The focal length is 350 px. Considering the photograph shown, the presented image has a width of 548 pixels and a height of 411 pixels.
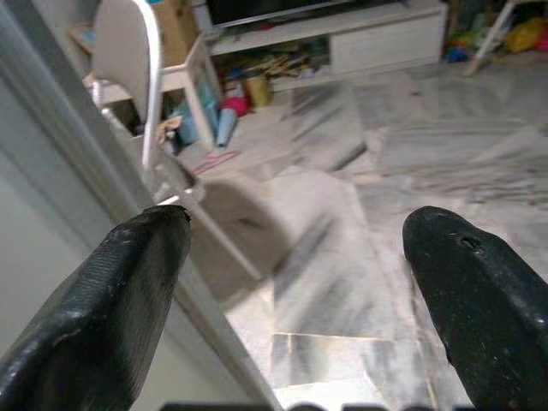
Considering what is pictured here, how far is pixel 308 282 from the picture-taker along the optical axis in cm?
96.2

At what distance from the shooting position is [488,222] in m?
0.991

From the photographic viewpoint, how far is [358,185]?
1.217 meters

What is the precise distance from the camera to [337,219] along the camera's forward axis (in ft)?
3.656

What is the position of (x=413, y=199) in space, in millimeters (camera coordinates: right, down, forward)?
(440, -15, 1114)

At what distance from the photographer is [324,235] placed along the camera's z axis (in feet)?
3.539

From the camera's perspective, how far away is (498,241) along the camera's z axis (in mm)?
75

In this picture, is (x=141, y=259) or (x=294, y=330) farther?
(x=294, y=330)

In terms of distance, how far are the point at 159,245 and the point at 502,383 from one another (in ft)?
0.240

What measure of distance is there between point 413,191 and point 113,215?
3.599ft

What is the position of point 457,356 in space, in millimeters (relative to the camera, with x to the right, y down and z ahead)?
(39, 33, 75)

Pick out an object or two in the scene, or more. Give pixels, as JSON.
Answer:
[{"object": "white chair", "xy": [128, 59]}, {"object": "fridge door", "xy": [52, 215]}]

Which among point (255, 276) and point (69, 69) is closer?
point (69, 69)

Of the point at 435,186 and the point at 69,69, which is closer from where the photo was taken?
the point at 69,69

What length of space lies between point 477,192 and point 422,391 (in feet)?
2.134

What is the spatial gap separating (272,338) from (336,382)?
183mm

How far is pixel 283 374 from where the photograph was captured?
80.3 cm

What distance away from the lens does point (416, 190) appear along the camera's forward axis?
1145 mm
